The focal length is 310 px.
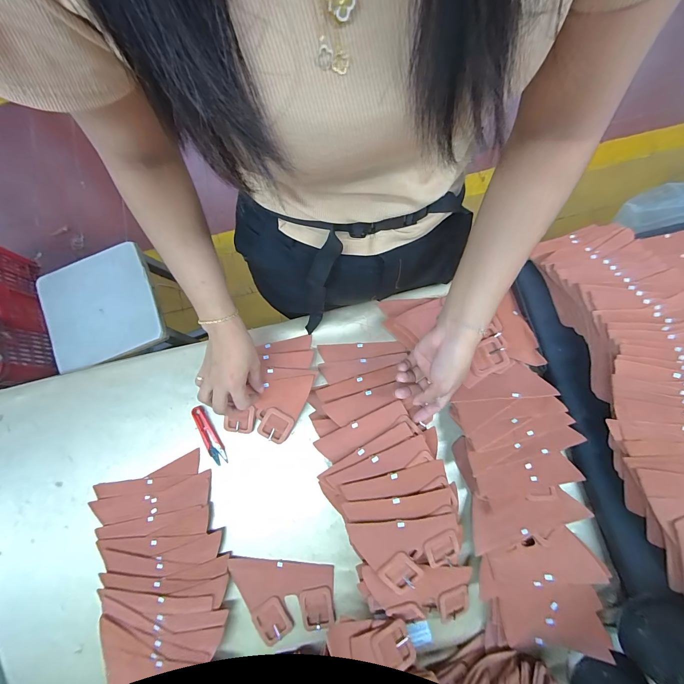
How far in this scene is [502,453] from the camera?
44.6cm

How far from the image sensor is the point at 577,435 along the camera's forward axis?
1.453 feet

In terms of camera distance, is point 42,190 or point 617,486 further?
point 42,190

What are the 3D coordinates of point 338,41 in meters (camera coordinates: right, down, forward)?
(-0.002, -0.155, 0.162)

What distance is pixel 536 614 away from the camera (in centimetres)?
42.9

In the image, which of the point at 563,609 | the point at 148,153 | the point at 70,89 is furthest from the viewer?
the point at 563,609

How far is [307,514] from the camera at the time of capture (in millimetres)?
487

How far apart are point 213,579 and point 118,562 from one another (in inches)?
5.48

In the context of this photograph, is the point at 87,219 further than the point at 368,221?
Yes

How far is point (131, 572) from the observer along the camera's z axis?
44.9cm

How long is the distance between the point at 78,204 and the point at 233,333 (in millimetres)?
1572

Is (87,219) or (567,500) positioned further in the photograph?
(87,219)

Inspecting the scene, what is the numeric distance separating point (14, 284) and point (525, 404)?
122.8 centimetres

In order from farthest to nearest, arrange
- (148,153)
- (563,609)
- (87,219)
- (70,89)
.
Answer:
(87,219)
(563,609)
(148,153)
(70,89)

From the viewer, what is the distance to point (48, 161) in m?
1.449

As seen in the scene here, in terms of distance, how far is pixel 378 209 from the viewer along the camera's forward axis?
1.000 feet

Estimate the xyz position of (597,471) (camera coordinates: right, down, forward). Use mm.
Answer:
(371, 188, 457)

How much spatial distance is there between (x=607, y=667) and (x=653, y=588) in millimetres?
119

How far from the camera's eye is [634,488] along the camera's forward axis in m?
0.423

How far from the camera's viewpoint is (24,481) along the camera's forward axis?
0.500m

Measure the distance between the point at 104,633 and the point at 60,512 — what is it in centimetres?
18.5

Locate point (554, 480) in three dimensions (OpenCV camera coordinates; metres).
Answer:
(0.312, 0.204, 0.460)

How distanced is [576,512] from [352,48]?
0.596m
